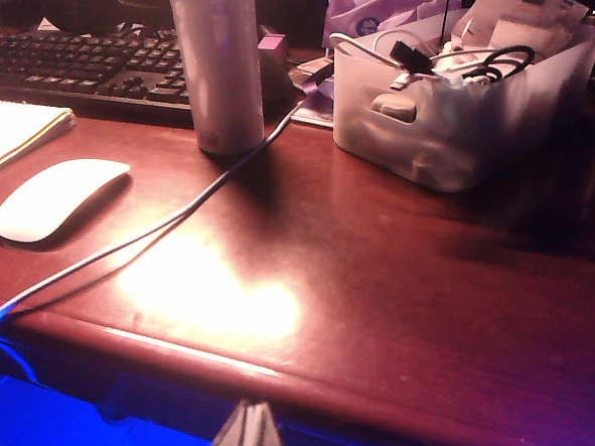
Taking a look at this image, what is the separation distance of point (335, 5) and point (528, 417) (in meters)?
0.503

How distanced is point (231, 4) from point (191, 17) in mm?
32

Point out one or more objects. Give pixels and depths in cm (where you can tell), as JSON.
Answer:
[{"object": "white mouse", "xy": [56, 196], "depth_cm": 35.7}, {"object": "keyboard", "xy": [80, 60], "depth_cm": 57.1}, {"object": "trailing cable", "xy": [170, 221]}, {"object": "translucent box", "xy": [451, 136], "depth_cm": 33.9}]

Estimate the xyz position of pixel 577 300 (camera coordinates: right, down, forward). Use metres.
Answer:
(0.162, 0.045, 0.266)

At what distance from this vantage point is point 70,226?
344 millimetres

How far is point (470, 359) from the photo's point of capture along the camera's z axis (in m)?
0.236

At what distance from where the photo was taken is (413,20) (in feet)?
1.647

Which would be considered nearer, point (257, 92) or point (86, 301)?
point (86, 301)

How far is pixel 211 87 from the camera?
0.390 m

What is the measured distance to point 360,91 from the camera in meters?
0.381

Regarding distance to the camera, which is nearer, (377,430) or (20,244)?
(377,430)

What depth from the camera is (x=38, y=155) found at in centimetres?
43.9

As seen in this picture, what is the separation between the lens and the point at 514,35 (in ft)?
1.354

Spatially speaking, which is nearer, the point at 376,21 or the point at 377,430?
the point at 377,430

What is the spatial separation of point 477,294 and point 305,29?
55.6 cm

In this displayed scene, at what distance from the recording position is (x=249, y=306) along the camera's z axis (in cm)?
27.2

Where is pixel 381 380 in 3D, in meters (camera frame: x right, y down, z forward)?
(0.042, 0.079, 0.228)

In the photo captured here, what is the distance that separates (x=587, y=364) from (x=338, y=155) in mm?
256
